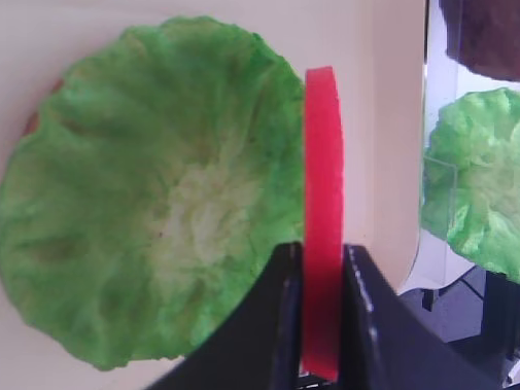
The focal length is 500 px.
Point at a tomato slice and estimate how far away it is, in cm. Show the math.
Location: (323, 135)
Opposite edges: (321, 377), (325, 67)
Apparent size = √((325 - 321)² + (377 - 67)²) = 310 px
Physical size ≈ 6.4 cm
Distance from the camera = focal length · physical size / apparent size = 500 · 6.4 / 310 = 10.3 cm
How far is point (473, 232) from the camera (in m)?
0.31
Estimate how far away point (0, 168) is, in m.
0.15
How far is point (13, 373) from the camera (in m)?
0.17
